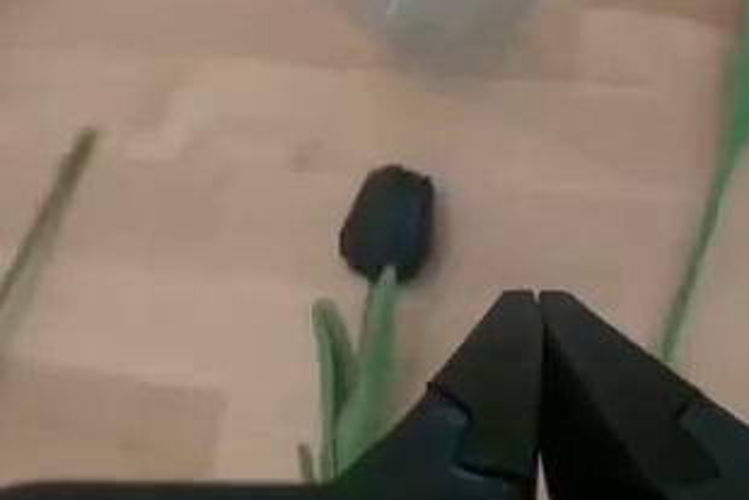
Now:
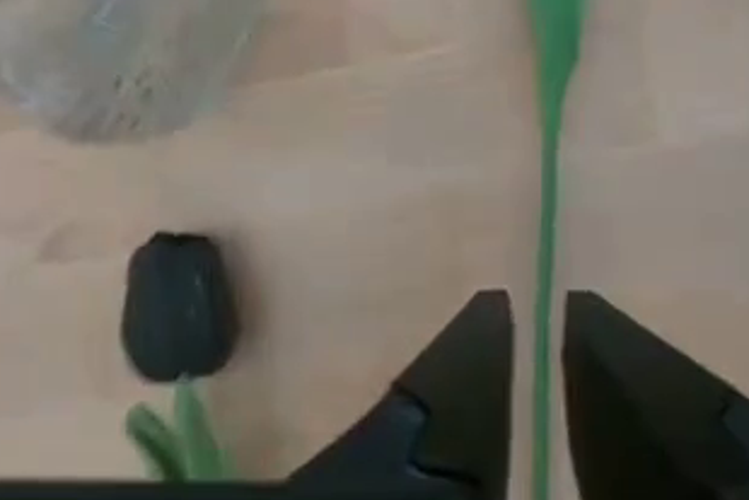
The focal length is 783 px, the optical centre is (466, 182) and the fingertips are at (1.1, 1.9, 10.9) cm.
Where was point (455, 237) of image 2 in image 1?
[620, 239]
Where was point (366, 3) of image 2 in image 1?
[598, 44]
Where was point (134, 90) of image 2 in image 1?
[444, 29]
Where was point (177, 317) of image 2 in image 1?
[388, 233]
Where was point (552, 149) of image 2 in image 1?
[717, 194]
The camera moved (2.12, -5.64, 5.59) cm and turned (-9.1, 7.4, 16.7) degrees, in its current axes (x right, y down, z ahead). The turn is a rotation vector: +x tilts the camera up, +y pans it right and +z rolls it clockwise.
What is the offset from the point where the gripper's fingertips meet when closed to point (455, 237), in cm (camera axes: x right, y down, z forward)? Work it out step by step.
Match in image 1: (620, 239)
Lens distortion: small
Corrected for the turn = (620, 239) rotated by (9.1, -7.4, -16.7) degrees = (510, 84)
Parallax in y = 84 − 237 = -153 px
Pixels from centre = 84 − 182 = -98 px
Depth = (focal length × move down − pixels from centre × move ahead) / parallax = (783 × (-5.64) − (-98) × 5.59) / (-153) = (-4416.12 − (-547.82)) / (-153) = -3868.3 / (-153) = 25.3 cm
Right of the camera = (x − centre x) × depth / focal length = (455 − 466) × 25.3 / 783 = -0.4 cm
Down from the camera = (y − centre y) × depth / focal length = (237 − 182) × 25.3 / 783 = 1.8 cm
Offset = (right, down, depth) − fingertips = (-0.4, 1.8, 25.3) − (1.1, 1.9, 10.9) = (-1.5, -0.1, 14.4) cm
Between the fingers? no
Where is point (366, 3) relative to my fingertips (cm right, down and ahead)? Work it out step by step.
Match in image 1: (598, 44)
Lens distortion: small
Corrected for the turn = (598, 44) rotated by (9.1, -7.4, -16.7) degrees = (435, -104)
Parallax in y = -104 − 3 = -107 px
Pixels from centre = -104 − 182 = -286 px
Depth = (focal length × move down − pixels from centre × move ahead) / parallax = (783 × (-5.64) − (-286) × 5.59) / (-107) = (-4416.12 − (-1598.74)) / (-107) = -2817.38 / (-107) = 26.3 cm
Right of the camera = (x − centre x) × depth / focal length = (366 − 466) × 26.3 / 783 = -3.4 cm
Down from the camera = (y − centre y) × depth / focal length = (3 − 182) × 26.3 / 783 = -6.0 cm
Offset = (right, down, depth) − fingertips = (-3.4, -6.0, 26.3) − (1.1, 1.9, 10.9) = (-4.5, -7.9, 15.4) cm
Between the fingers? no
